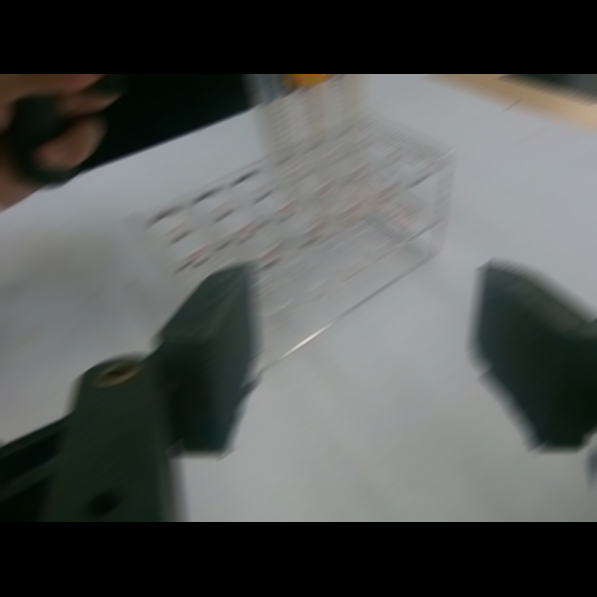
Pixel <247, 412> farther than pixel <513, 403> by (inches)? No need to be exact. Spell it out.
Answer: Five inches
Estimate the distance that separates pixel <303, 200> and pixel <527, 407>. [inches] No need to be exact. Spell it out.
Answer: Six inches
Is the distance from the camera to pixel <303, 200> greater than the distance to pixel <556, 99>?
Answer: No
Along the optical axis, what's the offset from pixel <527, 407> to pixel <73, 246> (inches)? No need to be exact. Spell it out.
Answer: Ten inches
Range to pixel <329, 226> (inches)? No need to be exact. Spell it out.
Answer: Eight inches
